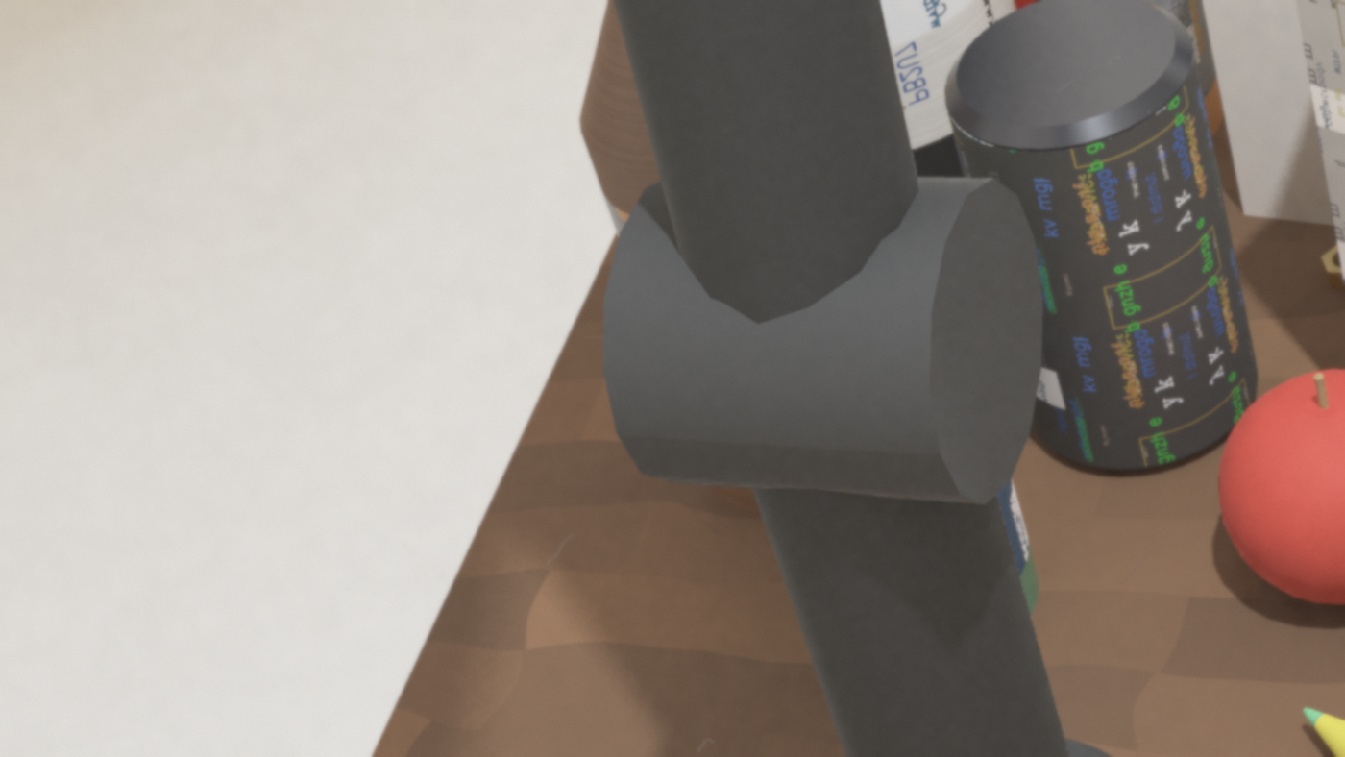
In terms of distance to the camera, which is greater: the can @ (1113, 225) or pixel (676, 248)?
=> can @ (1113, 225)
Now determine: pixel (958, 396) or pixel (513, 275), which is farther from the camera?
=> pixel (513, 275)
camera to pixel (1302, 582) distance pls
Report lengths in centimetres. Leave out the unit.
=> 78.1
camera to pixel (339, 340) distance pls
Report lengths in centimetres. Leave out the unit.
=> 210.1
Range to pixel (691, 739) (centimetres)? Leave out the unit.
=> 83.1
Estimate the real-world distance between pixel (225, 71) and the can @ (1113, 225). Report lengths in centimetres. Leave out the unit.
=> 168.3
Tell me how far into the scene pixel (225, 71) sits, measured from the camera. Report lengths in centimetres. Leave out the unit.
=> 240.7
